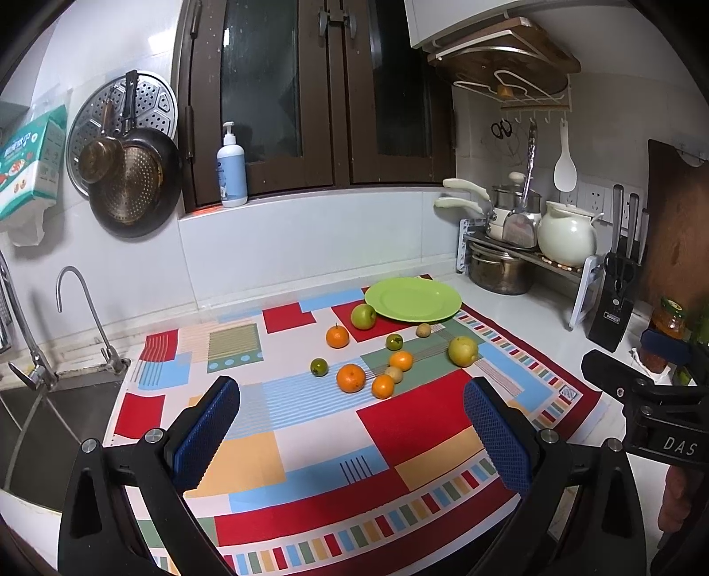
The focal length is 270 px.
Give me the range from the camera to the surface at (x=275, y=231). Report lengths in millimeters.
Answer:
About 559 millimeters.
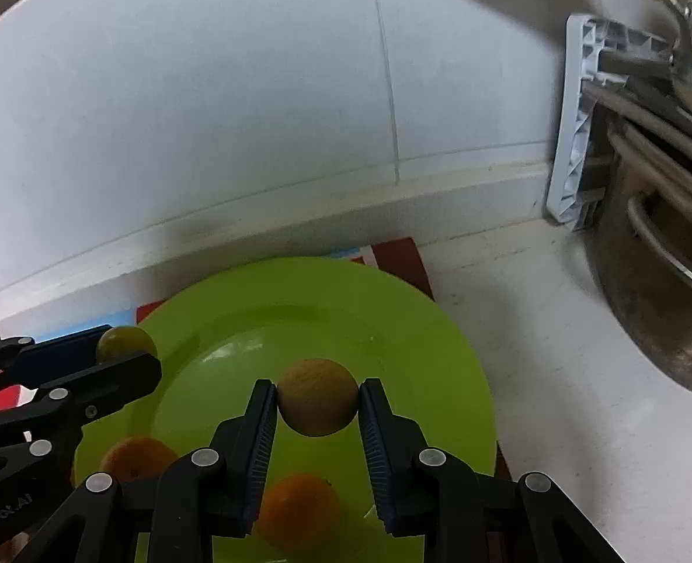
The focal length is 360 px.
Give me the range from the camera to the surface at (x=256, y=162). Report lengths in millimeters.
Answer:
About 208 millimeters.
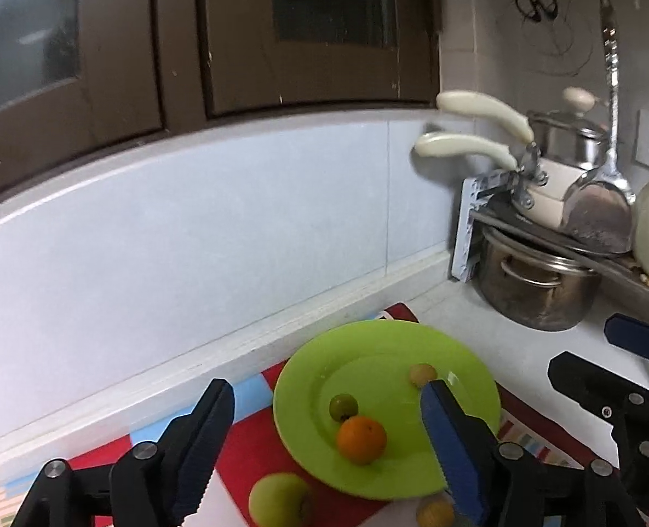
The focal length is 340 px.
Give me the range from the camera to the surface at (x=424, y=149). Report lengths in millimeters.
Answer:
About 354 millimeters.
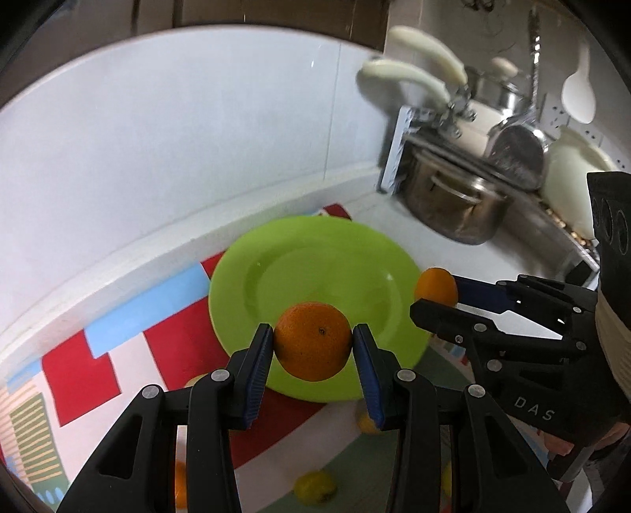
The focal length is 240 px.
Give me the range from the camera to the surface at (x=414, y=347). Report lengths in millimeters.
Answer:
About 192 millimeters.
